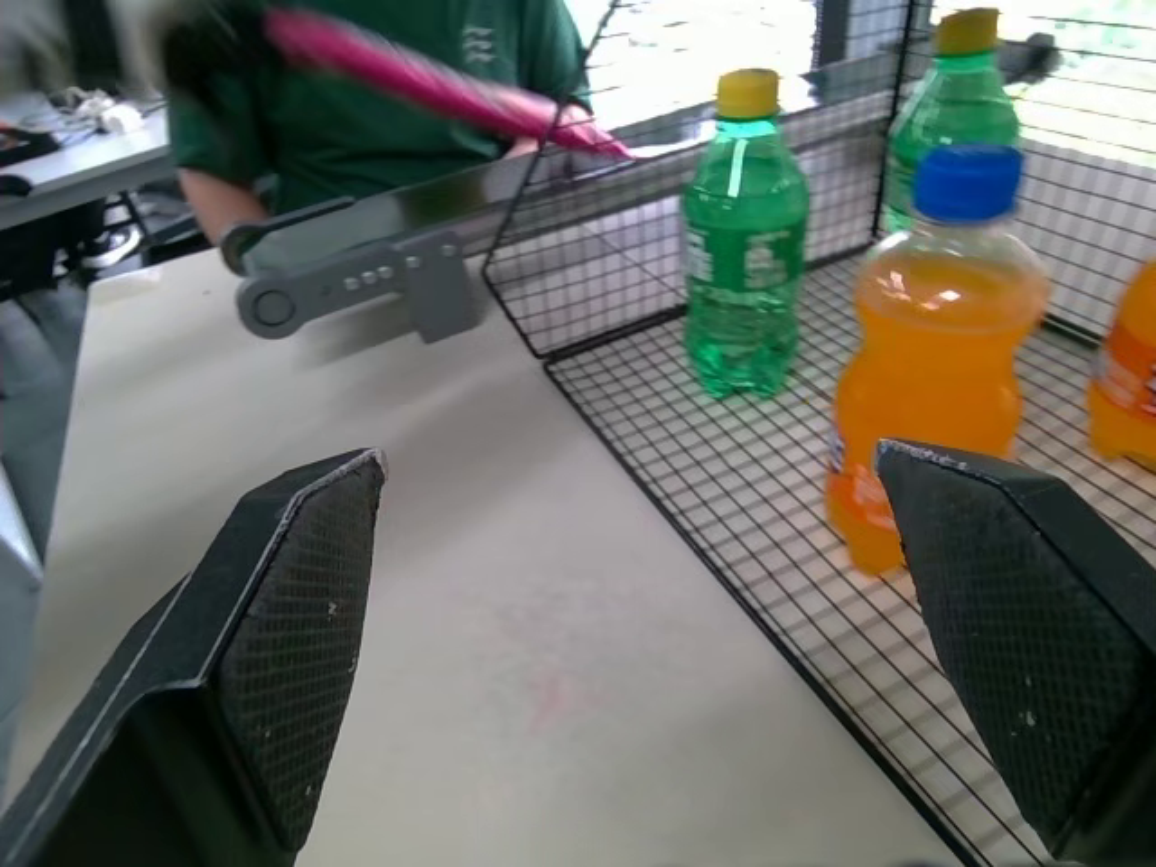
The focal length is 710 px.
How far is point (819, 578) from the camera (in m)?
0.29
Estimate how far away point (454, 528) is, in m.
0.34
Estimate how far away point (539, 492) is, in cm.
35.2
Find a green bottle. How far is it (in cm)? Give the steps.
Location: (745, 199)
Endpoints: (745, 71), (745, 391)
Size in the image = 391 - 71 = 320 px
Actual size ≈ 15.5 cm
Distance from the camera = focal length × actual size / size in the image = 710 × 15.5 / 320 = 34.4 cm
